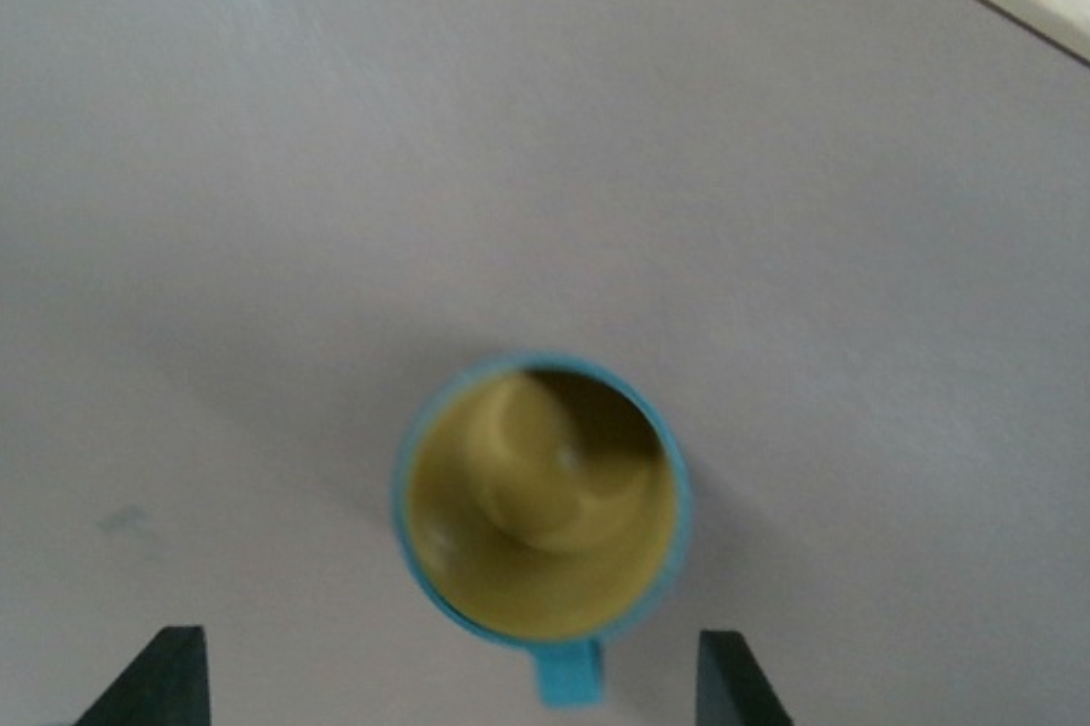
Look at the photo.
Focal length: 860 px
If y coordinates were measured upward from the bottom edge of the photo, which of the small handle at (570, 667) or the cup at (539, 486) would have the larger y? the cup
If objects were handed over in order from the top of the image to the bottom, which of the cup at (539, 486) or the small handle at (570, 667) would be handed over last? the small handle
